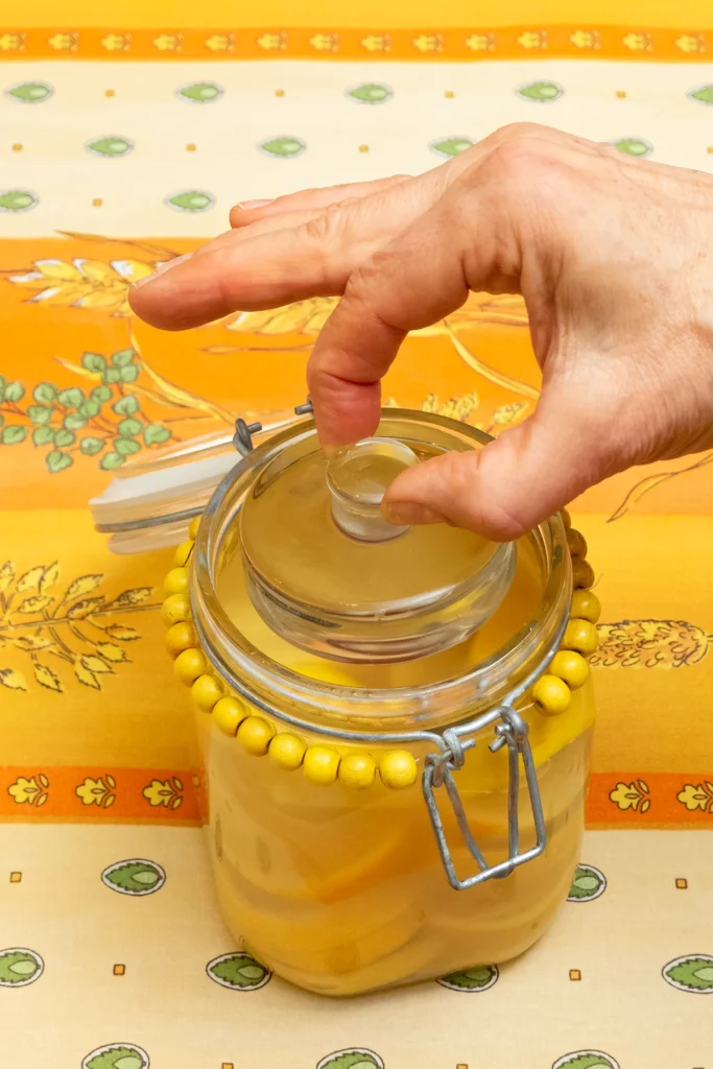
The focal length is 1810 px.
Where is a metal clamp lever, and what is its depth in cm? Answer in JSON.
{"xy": [444, 778], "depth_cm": 47.6}
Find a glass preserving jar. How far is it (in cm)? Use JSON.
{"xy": [377, 713], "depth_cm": 48.0}
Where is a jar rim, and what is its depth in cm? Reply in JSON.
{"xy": [363, 701], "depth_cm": 47.7}
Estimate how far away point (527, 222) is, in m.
0.479
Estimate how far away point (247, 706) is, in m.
0.501
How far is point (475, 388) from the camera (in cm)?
68.5
